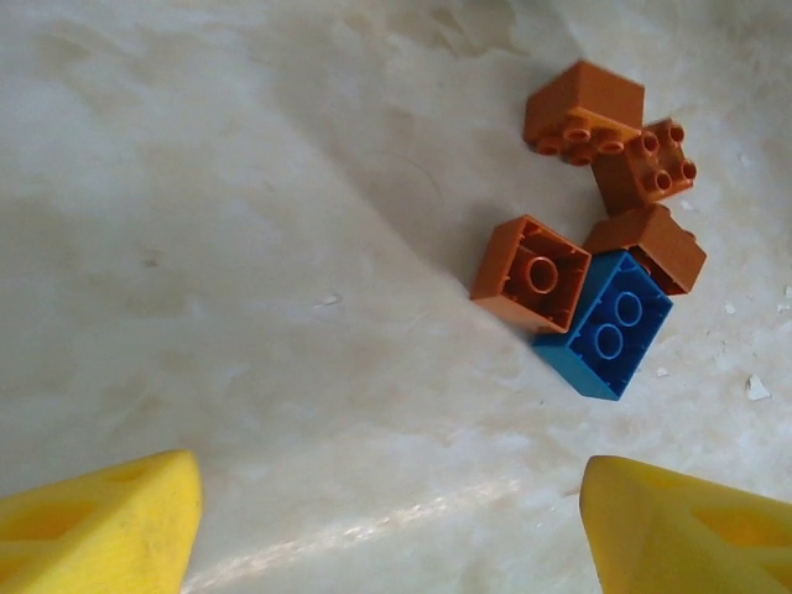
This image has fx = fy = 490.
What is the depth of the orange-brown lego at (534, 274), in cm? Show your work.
Physical span ≈ 3.6 cm
Endpoints: (484, 256), (579, 291)
Apparent span = √((579 − 484)² + (291 − 256)²) = 101 px
Distance = focal length × physical span / apparent span = 490 × 3.6 / 101 = 17.5 cm
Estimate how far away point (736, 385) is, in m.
0.23
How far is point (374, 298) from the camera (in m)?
0.17
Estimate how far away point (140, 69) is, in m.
0.15
